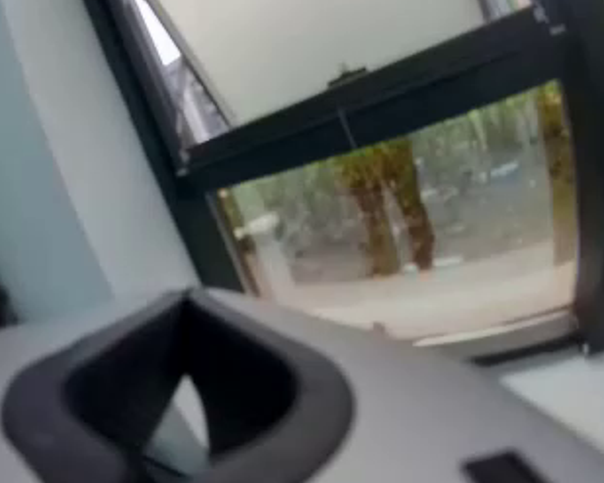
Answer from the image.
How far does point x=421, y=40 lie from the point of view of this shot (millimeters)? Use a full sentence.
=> Along the camera's viewing axis, point x=421, y=40 is 685 mm out.
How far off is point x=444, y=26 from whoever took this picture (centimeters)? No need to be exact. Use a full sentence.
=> In this image, the depth of point x=444, y=26 is roughly 65 cm.
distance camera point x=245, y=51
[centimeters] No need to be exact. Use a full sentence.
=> Looking through the camera, point x=245, y=51 is about 73 cm away.
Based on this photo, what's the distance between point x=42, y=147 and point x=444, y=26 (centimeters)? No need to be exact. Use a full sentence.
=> A string stretched from point x=42, y=147 to point x=444, y=26 would measure 100 cm.
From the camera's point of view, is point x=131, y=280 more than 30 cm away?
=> Yep
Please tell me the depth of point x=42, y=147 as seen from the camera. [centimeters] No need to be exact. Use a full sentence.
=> Along the camera's viewing axis, point x=42, y=147 is 39 cm out.
